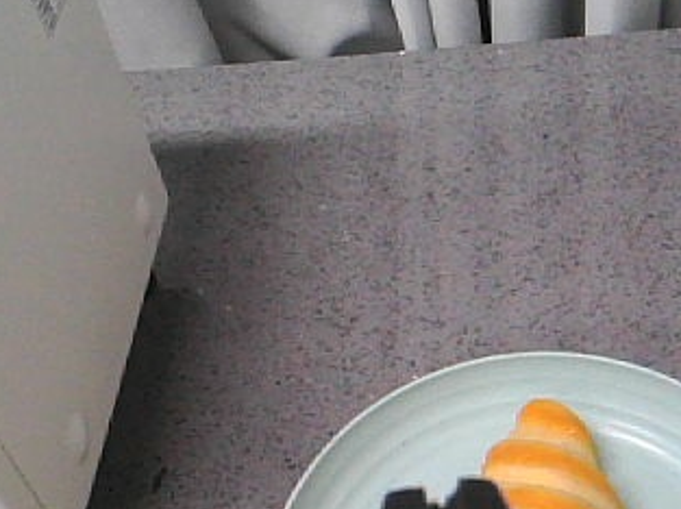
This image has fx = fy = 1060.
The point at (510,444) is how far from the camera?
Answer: 39.3 centimeters
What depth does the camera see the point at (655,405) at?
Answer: 41.4 centimeters
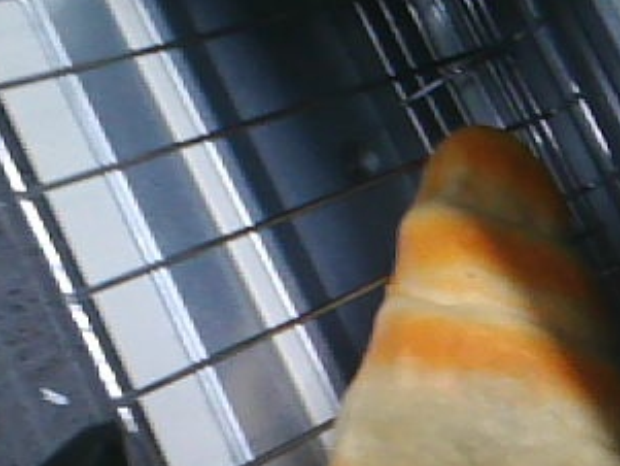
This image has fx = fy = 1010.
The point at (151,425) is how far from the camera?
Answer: 24.9 centimeters
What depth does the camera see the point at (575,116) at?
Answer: 32.8 centimeters
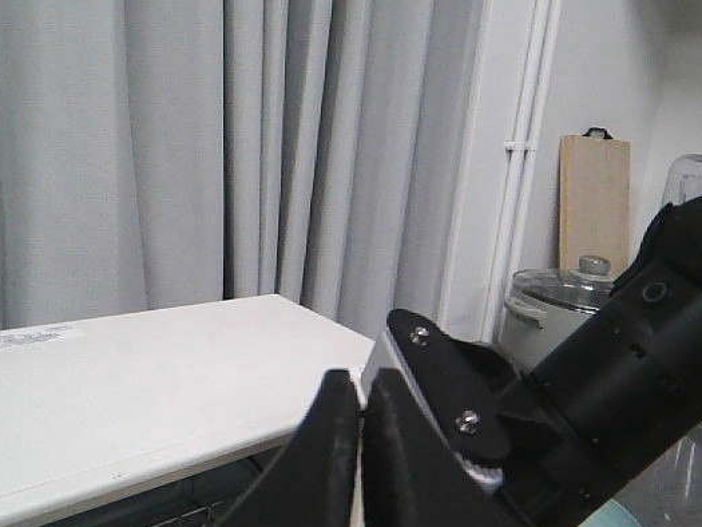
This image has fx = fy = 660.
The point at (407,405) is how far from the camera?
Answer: 9.7 centimeters
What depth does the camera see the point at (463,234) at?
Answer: 95.9 centimeters
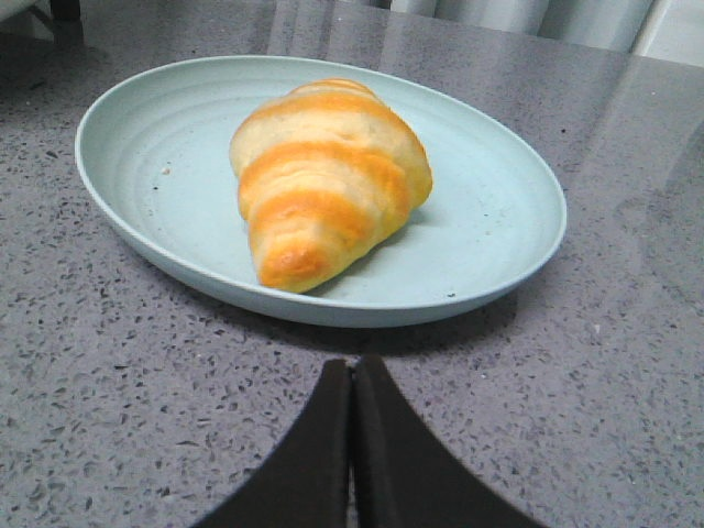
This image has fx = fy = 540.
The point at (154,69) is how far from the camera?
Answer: 26.0 centimeters
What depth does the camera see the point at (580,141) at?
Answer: 35.8 centimeters
